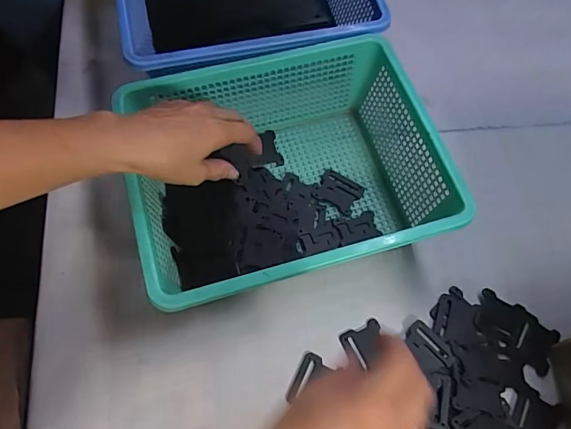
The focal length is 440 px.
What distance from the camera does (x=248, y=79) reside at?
0.477 meters

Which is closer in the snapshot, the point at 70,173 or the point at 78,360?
the point at 70,173

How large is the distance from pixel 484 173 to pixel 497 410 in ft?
0.843

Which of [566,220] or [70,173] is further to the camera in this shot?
[566,220]

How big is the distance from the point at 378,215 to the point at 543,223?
18.5 cm

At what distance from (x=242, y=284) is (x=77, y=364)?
0.200m

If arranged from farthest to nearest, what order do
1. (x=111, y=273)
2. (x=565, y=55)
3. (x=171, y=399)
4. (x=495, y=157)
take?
(x=565, y=55)
(x=495, y=157)
(x=111, y=273)
(x=171, y=399)

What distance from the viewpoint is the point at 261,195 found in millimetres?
495

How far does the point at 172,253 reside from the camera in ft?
1.423

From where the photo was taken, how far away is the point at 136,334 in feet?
1.477

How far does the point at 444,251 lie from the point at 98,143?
366 millimetres

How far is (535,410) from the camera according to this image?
422 mm

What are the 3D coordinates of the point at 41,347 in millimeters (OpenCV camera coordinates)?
(-238, 130, 432)

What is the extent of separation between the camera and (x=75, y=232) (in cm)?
48.9

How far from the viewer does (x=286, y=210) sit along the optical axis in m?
0.490

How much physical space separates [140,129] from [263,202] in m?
0.194

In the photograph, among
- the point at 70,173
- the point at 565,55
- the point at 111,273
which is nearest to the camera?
the point at 70,173

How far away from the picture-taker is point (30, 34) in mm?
704

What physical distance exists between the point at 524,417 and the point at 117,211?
1.542ft

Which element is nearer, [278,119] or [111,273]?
[111,273]

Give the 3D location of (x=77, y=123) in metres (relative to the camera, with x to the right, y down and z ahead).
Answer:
(-0.146, -0.064, 0.311)

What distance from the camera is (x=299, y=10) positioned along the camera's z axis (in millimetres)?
650

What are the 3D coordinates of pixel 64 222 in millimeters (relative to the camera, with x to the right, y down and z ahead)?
(-244, 9, 488)
